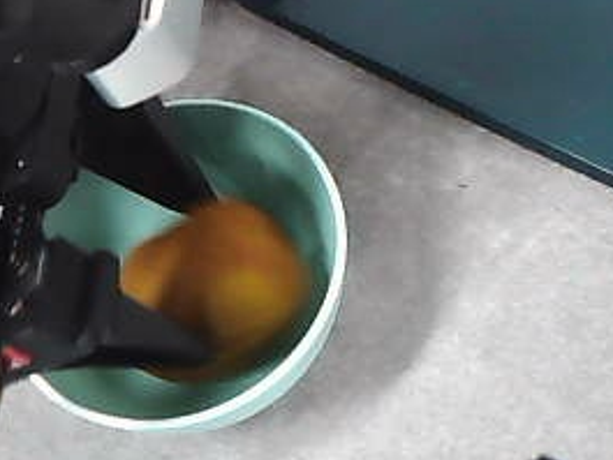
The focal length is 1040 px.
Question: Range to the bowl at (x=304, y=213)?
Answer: about 0.366 m

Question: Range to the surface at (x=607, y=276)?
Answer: about 0.366 m

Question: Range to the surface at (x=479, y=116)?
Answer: about 0.396 m

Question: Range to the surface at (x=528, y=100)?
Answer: about 0.396 m

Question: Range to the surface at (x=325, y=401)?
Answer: about 0.366 m

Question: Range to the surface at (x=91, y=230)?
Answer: about 0.379 m

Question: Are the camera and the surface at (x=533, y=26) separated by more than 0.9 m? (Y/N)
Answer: N

